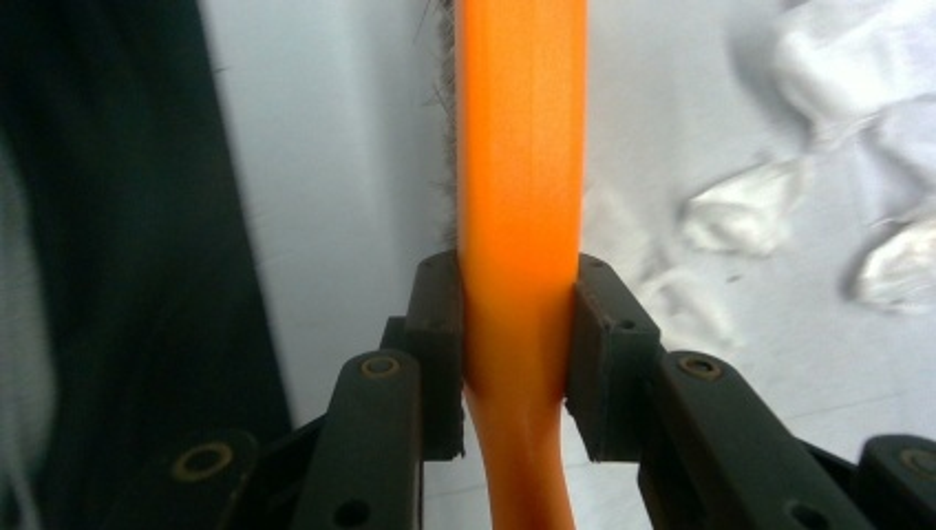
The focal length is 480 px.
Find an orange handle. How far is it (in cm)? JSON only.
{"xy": [522, 36], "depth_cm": 8.1}
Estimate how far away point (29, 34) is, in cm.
15.5
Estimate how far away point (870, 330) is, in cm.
16.1
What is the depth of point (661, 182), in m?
0.16
